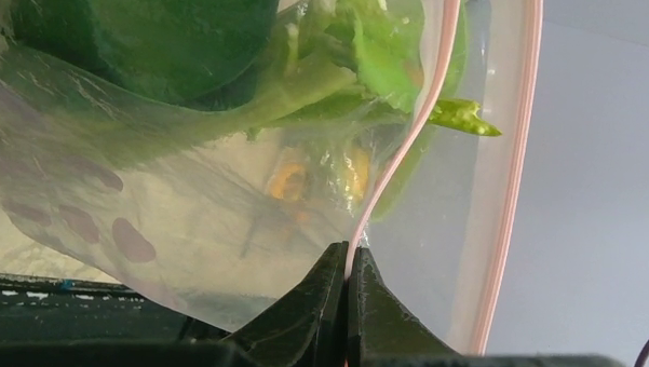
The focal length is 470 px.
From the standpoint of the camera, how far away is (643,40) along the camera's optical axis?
820 mm

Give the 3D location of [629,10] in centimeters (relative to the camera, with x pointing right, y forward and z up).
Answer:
(54.6, 77.1, 31.1)

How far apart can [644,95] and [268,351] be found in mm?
979

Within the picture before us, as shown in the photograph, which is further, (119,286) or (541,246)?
(541,246)

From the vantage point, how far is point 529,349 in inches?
30.56

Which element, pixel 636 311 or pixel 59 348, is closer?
pixel 59 348

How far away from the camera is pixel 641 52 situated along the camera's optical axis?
833mm

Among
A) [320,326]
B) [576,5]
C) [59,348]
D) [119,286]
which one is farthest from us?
[576,5]

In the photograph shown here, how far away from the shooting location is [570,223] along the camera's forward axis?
2.636 feet

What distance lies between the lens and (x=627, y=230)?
765 mm

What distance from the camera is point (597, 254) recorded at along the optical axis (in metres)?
0.77

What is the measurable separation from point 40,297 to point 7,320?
26mm

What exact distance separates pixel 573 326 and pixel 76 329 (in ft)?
2.40

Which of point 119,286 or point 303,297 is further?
point 119,286

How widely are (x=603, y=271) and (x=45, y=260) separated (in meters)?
0.80

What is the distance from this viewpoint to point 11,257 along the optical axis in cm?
38.1

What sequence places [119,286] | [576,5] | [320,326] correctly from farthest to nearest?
1. [576,5]
2. [119,286]
3. [320,326]

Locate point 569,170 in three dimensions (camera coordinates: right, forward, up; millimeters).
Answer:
(460, 827, 25)

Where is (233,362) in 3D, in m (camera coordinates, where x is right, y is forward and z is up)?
(-0.007, 0.037, -0.014)

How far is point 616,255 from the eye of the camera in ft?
2.50

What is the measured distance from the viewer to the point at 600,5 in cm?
79.8

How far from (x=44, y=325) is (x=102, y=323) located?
58 mm
